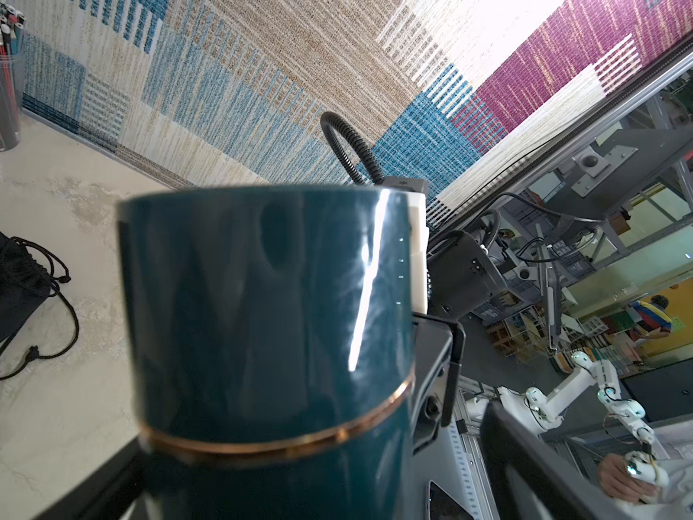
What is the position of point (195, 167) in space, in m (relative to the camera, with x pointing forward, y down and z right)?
(0.611, -0.186, -0.322)

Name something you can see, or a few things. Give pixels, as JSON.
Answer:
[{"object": "teal hair dryer", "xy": [262, 314]}]

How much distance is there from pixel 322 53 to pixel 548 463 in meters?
0.551

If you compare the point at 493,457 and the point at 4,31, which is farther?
the point at 4,31

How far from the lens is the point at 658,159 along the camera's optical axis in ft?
1.753

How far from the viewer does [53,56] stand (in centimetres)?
46.6

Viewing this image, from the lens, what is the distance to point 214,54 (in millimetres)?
471

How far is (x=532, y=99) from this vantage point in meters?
0.551

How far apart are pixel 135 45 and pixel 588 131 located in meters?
0.852

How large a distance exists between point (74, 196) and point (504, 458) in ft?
2.037

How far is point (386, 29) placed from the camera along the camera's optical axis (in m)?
0.455

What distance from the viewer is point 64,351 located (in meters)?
0.352

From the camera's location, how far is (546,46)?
0.491m

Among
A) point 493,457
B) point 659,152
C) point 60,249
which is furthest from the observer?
point 659,152

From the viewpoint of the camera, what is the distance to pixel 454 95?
0.536m

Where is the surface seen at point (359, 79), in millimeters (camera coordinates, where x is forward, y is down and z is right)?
(505, -298, 21)

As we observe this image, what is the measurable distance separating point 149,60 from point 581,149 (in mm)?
851

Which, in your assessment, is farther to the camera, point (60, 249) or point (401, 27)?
point (401, 27)
